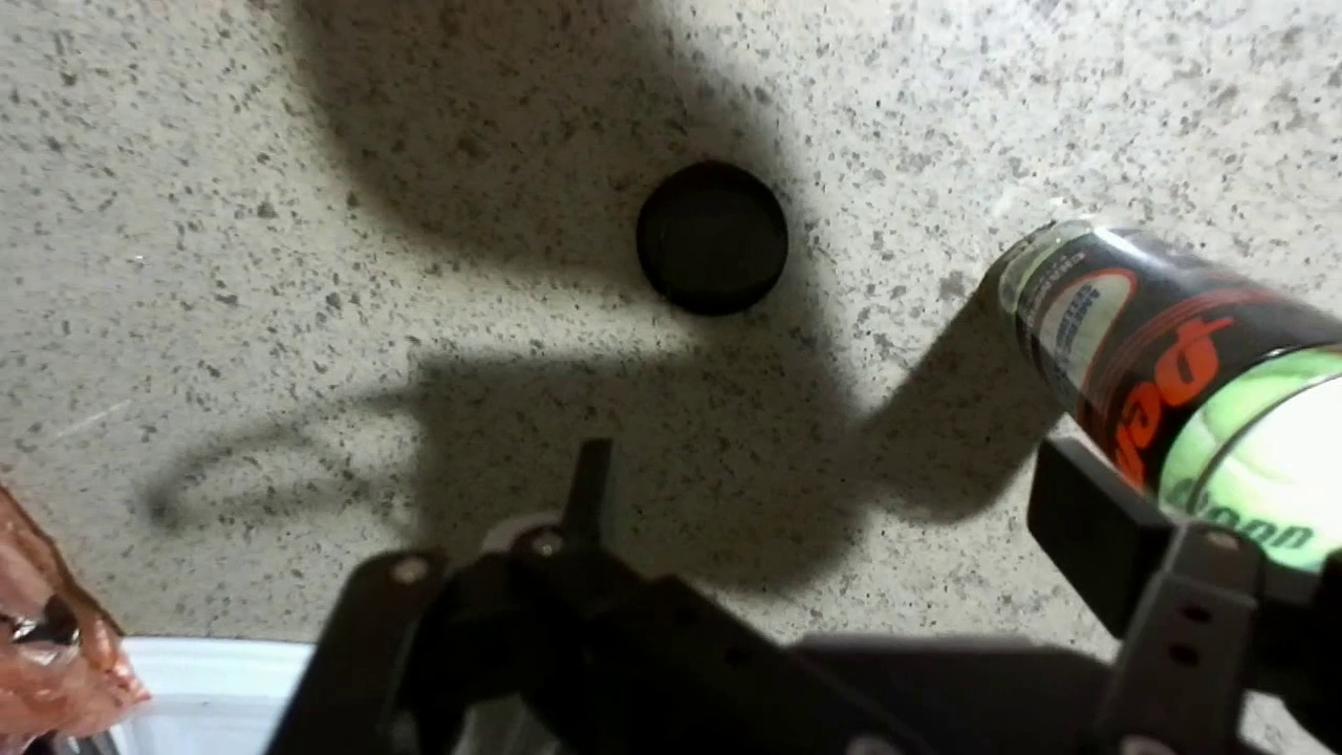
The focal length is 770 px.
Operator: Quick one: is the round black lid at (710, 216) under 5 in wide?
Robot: yep
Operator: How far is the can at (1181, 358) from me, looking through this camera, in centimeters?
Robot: The can at (1181, 358) sits about 21.7 cm away.
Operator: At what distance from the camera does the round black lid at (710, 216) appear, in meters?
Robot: Approximately 0.396 m.
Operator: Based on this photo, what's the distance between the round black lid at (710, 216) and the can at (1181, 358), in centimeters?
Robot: My estimate is 23.2 cm.
